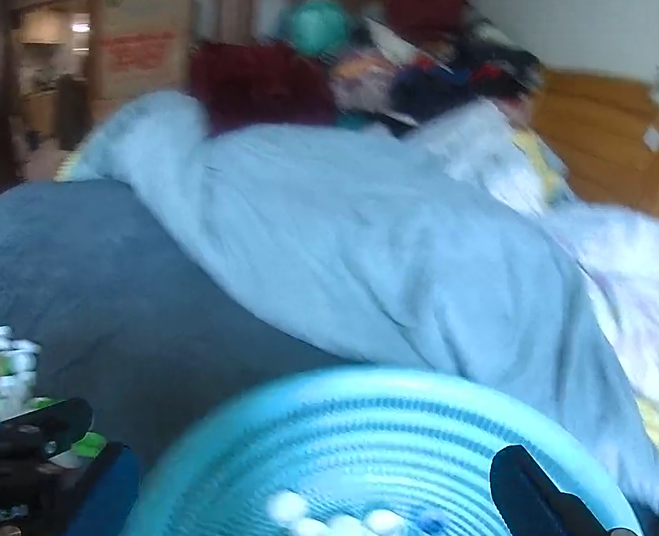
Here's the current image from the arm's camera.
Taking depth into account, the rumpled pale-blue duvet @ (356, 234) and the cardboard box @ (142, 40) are 57.5 inches apart.
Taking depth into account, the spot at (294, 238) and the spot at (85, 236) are 19.5 inches apart.
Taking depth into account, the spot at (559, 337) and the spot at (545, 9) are 62.3 inches apart.
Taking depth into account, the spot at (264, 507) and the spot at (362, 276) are 15.5 inches apart.
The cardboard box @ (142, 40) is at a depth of 58.9 inches.
